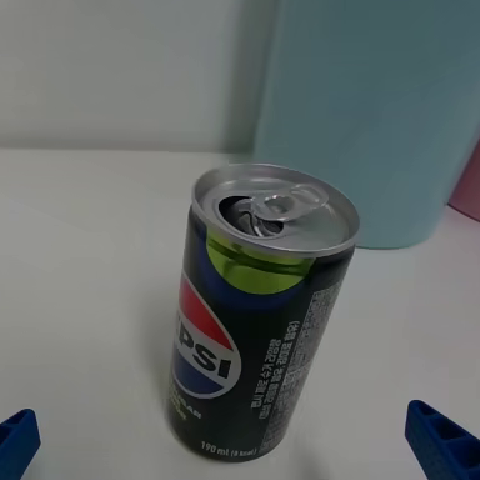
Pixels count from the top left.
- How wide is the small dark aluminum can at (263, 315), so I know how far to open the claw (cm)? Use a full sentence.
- The real-world width of the small dark aluminum can at (263, 315) is close to 4.9 cm.
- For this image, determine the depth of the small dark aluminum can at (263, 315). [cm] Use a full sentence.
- The camera sees the small dark aluminum can at (263, 315) at a depth of 14.4 cm.
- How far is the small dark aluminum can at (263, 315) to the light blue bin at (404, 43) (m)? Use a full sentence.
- In the real scene, the small dark aluminum can at (263, 315) and the light blue bin at (404, 43) are separated by 0.200 m, point to point.
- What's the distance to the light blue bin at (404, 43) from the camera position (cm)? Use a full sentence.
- The light blue bin at (404, 43) has a depth from the camera of 26.1 cm.
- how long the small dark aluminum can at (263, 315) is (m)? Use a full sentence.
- The length of the small dark aluminum can at (263, 315) is about 0.113 m.
